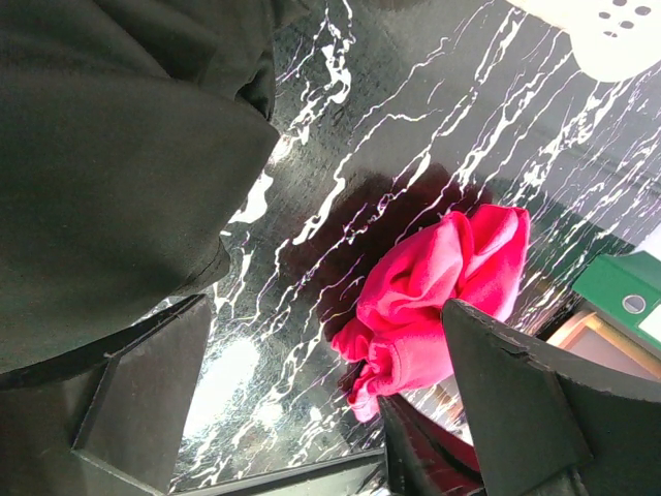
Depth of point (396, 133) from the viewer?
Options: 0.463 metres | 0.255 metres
0.255 metres
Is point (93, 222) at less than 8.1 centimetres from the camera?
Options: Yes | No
No
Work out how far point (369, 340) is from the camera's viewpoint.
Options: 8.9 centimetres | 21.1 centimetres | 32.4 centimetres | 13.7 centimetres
32.4 centimetres
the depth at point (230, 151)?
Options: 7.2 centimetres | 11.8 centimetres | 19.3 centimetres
11.8 centimetres
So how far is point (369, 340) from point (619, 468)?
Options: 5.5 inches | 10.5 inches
10.5 inches
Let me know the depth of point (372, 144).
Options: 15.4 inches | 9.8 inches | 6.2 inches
9.8 inches
